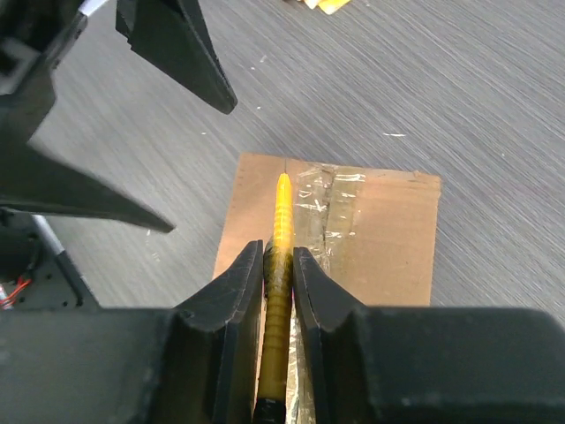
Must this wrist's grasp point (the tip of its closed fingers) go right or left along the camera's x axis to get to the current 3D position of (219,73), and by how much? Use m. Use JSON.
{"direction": "left", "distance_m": 0.033}

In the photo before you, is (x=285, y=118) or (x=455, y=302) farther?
(x=285, y=118)

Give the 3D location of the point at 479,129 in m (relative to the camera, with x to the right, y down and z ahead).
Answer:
(0.210, -0.088, 0.367)

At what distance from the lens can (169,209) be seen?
1.313 feet

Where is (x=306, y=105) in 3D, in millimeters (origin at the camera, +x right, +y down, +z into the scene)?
(27, -124, 404)

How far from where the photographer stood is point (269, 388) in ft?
0.311

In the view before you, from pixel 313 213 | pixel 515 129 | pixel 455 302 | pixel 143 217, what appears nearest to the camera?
pixel 143 217

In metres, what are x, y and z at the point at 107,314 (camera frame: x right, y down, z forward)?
(-0.017, 0.010, 0.034)

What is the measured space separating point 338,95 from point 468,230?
20.4 cm

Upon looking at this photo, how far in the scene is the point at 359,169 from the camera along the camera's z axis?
0.887ft

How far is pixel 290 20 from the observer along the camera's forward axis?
0.434 m

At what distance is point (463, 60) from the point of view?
388mm

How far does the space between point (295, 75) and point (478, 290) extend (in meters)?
0.308

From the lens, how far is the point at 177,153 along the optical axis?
41.6 centimetres

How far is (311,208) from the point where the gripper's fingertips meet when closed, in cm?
12.5

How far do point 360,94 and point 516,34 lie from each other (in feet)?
0.610

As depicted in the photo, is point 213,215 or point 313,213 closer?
point 313,213

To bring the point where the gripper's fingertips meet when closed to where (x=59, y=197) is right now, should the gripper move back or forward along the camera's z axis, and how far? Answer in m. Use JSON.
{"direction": "back", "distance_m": 0.025}

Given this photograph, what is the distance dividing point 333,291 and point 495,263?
1.029 ft

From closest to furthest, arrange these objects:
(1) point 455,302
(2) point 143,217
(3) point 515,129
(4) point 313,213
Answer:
1. (2) point 143,217
2. (4) point 313,213
3. (1) point 455,302
4. (3) point 515,129

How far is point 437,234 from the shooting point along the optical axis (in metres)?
0.350

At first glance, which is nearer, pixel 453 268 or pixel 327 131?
pixel 453 268

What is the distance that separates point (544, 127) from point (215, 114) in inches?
14.24

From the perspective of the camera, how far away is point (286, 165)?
0.920 ft

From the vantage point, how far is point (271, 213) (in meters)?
0.274

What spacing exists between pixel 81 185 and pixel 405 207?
211 millimetres

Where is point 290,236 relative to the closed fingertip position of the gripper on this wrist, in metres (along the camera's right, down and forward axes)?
(0.006, -0.007, 0.004)
